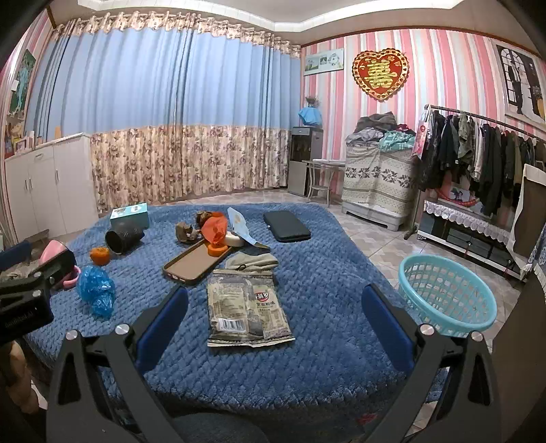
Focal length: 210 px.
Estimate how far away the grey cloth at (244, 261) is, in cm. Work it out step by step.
Real size ≈ 8.3 cm
Edges: (225, 261), (278, 263)
Size in pixels = √((278 - 225)² + (263 - 261)²) = 53 px
Distance = focal length × real size / size in pixels = 210 × 8.3 / 53 = 32.9 cm
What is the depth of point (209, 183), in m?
2.684
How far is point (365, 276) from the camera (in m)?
0.345
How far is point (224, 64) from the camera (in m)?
2.131
